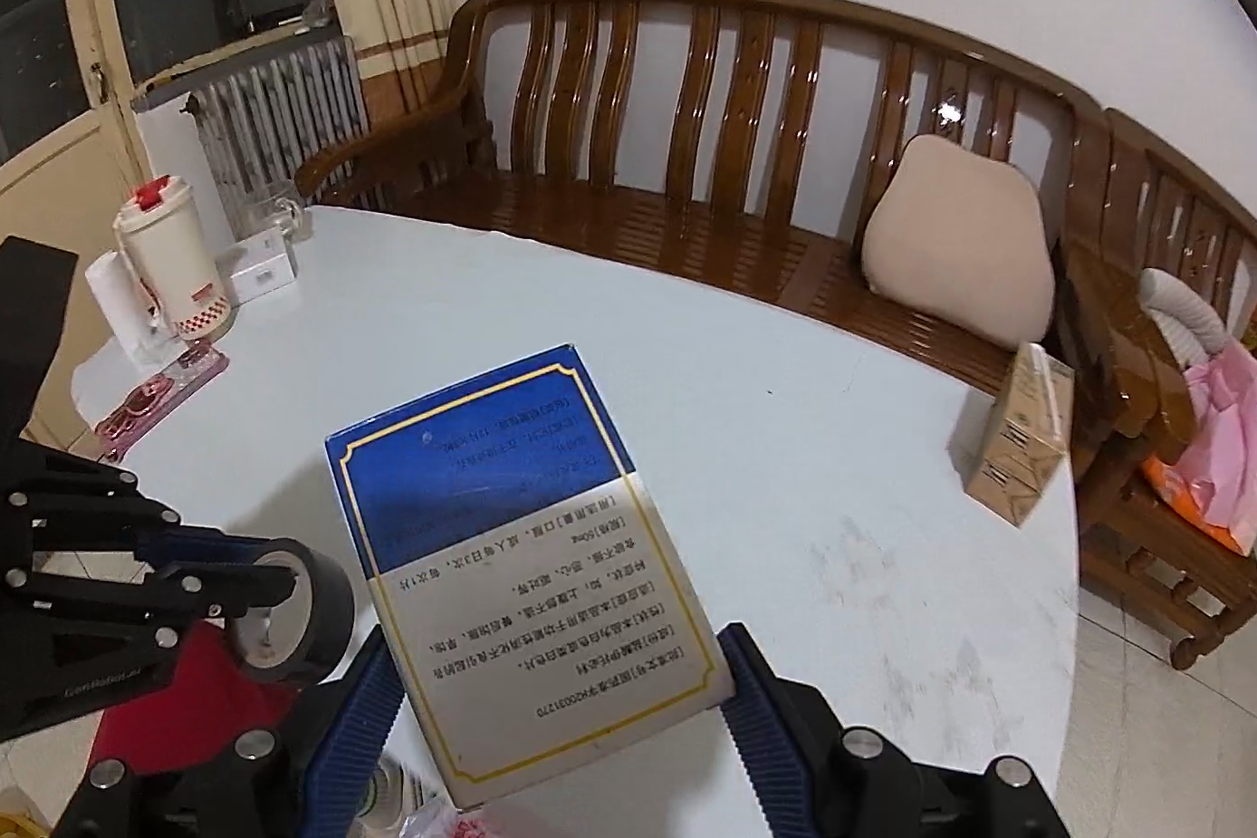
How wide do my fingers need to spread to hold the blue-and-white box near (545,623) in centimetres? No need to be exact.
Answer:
Maybe 6 cm.
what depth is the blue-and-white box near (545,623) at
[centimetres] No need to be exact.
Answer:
It's 10 cm away.
